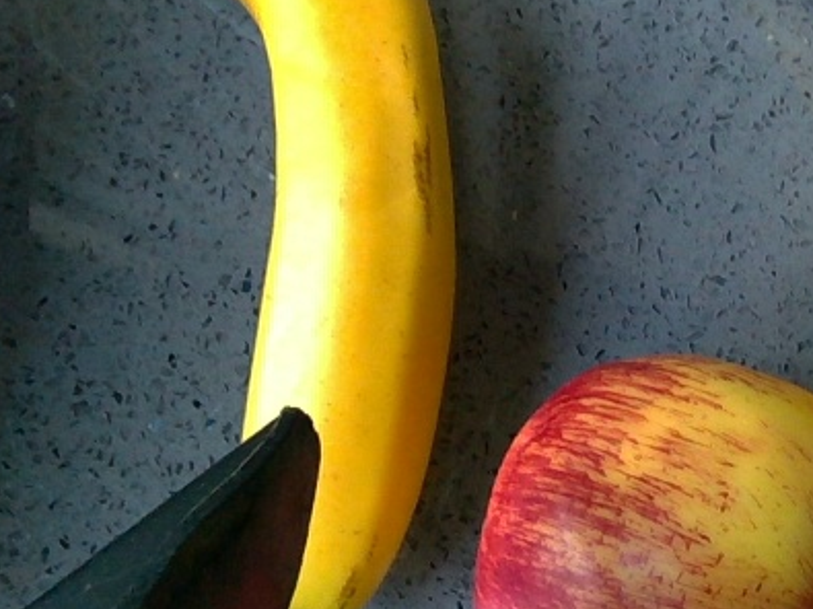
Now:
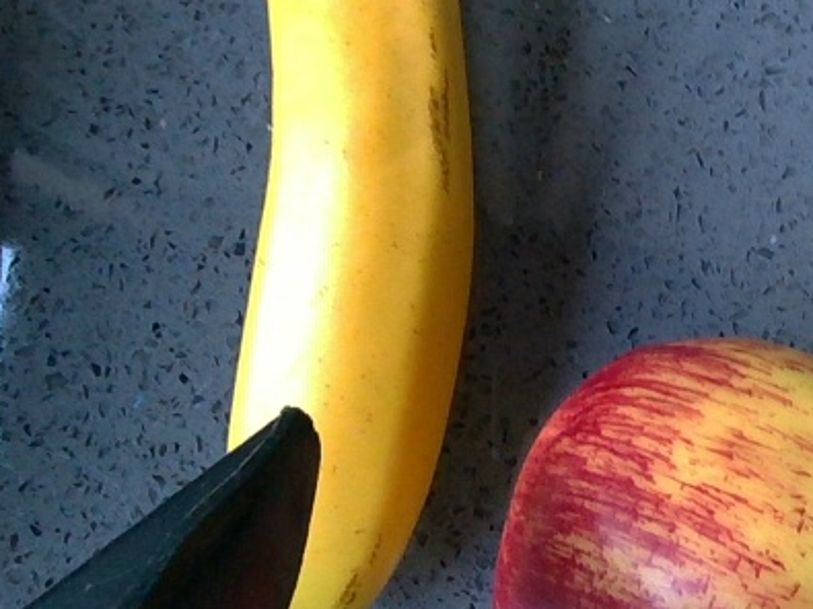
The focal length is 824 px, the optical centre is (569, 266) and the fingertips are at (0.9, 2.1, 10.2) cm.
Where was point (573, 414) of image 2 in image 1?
[540, 423]
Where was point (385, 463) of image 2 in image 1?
[380, 472]
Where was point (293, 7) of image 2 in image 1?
[293, 74]
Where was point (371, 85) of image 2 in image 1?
[363, 142]
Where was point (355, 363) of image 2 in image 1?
[351, 383]
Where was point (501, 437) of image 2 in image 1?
[483, 450]
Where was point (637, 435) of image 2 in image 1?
[591, 437]
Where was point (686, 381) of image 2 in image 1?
[634, 391]
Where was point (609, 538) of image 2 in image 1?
[568, 524]
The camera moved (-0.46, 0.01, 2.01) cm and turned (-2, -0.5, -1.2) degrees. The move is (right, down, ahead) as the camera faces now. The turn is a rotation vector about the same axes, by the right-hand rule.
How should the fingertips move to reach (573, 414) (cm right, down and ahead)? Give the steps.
Match in image 1: (540, 423)
Lens distortion: small
Without the rotation = (540, 423) rotated by (2, 0.5, 1.2) degrees = (544, 393)
Disparity in x = 544 - 573 = -29 px
Pixels from centre = 544 - 569 = -25 px
Depth = (focal length * move right - pixels from centre * move ahead) / disparity = (824 * (-0.46) - (-25) * 2.01) / (-29) = (-379.04 - (-50.25)) / (-29) = -328.79 / (-29) = 11.3 cm
Right of the camera = (x - centre x) * depth / focal length = (573 - 569) * 11.3 / 824 = 0.1 cm
Down from the camera = (y - centre y) * depth / focal length = (414 - 266) * 11.3 / 824 = 2.0 cm
Offset = (right, down, depth) - fingertips = (0.1, 2.0, 11.3) - (0.9, 2.1, 10.2) = (-0.8, -0.1, 1.1) cm
Would closing now pinch that exact spot? maybe
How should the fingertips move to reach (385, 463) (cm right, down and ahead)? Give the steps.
Match in image 1: (380, 472)
Lens distortion: small
Without the rotation = (380, 472) rotated by (2, 0.5, 1.2) degrees = (385, 437)
Disparity in y = 437 - 463 = -26 px
Pixels from centre = 437 - 266 = 171 px
Depth = (focal length * move down - pixels from centre * move ahead) / disparity = (824 * 0.01 - 171 * 2.01) / (-26) = (8.24 - 343.71) / (-26) = -335.47 / (-26) = 12.9 cm
Right of the camera = (x - centre x) * depth / focal length = (385 - 569) * 12.9 / 824 = -2.9 cm
Down from the camera = (y - centre y) * depth / focal length = (463 - 266) * 12.9 / 824 = 3.1 cm
Offset = (right, down, depth) - fingertips = (-2.9, 3.1, 12.9) - (0.9, 2.1, 10.2) = (-3.8, 1.0, 2.7) cm
Would closing now pinch that exact spot? no
